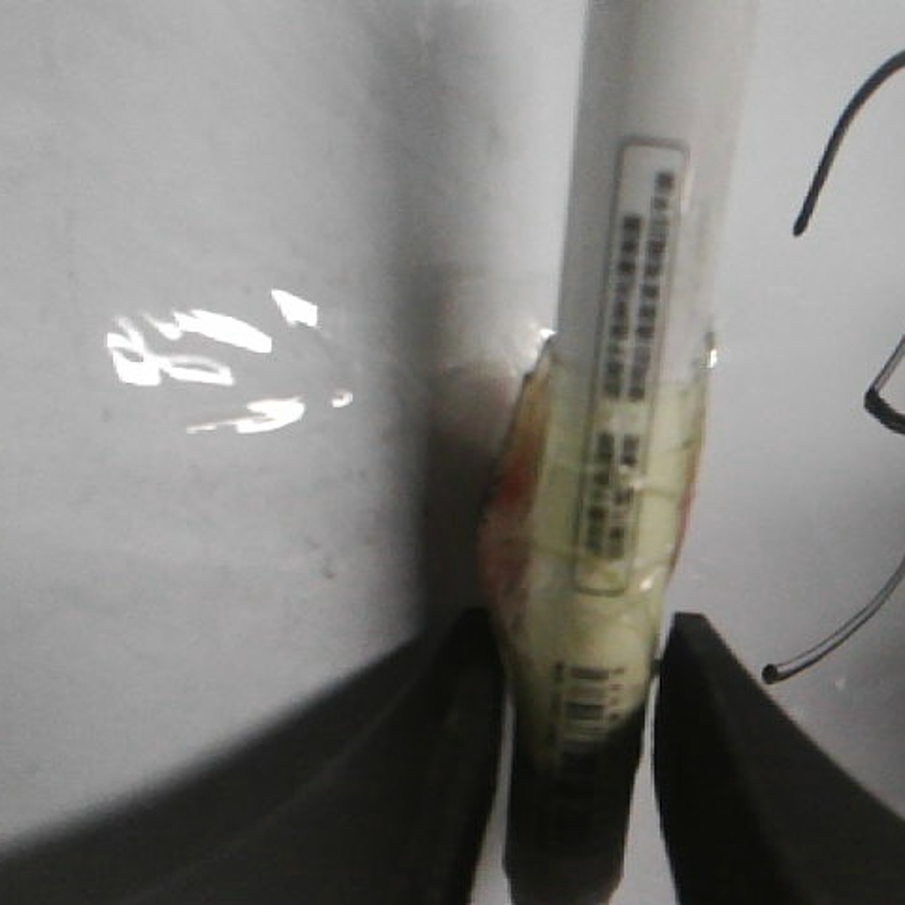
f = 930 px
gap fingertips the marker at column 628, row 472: 4.5 cm
